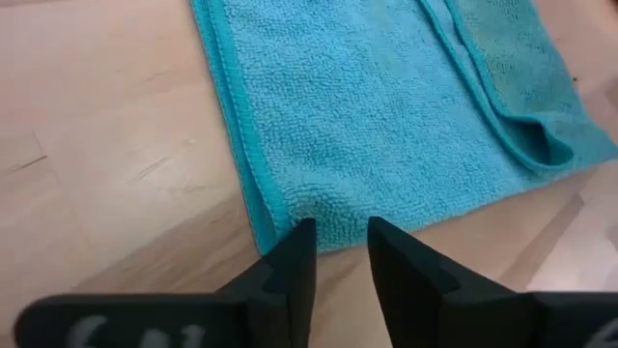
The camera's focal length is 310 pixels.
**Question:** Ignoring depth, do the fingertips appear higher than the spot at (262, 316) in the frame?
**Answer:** Yes

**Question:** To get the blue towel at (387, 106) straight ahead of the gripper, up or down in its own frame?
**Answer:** Up

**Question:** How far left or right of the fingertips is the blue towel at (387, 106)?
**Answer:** Right 2.5 centimeters

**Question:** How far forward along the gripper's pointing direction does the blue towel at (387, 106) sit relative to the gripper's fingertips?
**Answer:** 5.3 centimeters

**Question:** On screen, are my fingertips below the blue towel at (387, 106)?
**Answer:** Yes

